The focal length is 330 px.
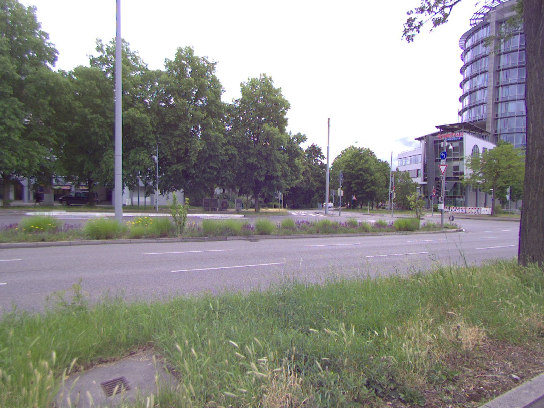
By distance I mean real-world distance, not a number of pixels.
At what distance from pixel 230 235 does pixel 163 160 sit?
20.6 metres

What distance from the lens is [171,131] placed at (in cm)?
3114

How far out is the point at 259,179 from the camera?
36.3 metres

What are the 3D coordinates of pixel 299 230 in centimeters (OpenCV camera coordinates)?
(139, 132, 1719)

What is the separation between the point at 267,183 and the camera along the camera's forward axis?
36616 millimetres

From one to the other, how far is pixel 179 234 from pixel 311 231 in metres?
6.68

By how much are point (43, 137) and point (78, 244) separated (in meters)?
21.5

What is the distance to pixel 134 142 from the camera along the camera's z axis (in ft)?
100

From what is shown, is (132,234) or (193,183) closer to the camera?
(132,234)

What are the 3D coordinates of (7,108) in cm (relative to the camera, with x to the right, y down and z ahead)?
(-1854, -642, 2271)

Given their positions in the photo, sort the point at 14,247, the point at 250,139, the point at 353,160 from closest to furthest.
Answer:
the point at 14,247, the point at 250,139, the point at 353,160

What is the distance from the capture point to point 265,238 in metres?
15.1

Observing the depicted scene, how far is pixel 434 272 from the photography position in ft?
20.6

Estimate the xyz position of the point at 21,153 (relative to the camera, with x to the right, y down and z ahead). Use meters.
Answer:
(-18.46, -3.61, 23.96)

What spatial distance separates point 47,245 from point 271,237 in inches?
345

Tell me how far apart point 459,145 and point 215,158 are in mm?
59949

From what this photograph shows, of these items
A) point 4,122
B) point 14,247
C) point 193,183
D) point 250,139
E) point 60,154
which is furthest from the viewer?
point 250,139

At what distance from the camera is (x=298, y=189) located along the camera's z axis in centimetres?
7595

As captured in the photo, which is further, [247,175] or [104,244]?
[247,175]

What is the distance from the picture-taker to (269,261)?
844 cm

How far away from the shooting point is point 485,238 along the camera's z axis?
16.8 m

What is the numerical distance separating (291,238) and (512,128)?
3294 inches

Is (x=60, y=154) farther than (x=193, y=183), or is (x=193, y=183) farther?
(x=193, y=183)
